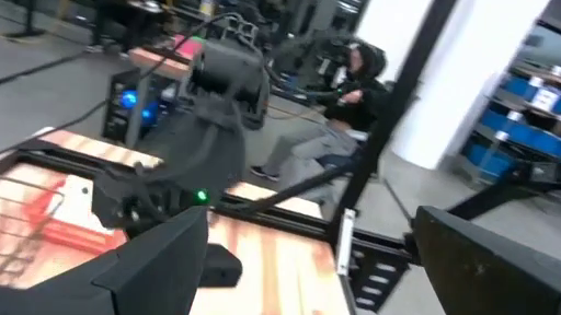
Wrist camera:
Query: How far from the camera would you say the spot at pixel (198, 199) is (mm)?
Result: About 330 mm.
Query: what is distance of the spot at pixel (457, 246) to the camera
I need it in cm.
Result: Roughly 8.5 cm.
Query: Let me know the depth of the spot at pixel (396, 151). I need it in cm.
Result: Its depth is about 501.8 cm.
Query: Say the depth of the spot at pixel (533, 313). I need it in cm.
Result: About 6.3 cm.
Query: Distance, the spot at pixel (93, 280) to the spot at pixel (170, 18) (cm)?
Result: About 470.4 cm, straight-line.
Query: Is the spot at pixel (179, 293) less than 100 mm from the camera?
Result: yes
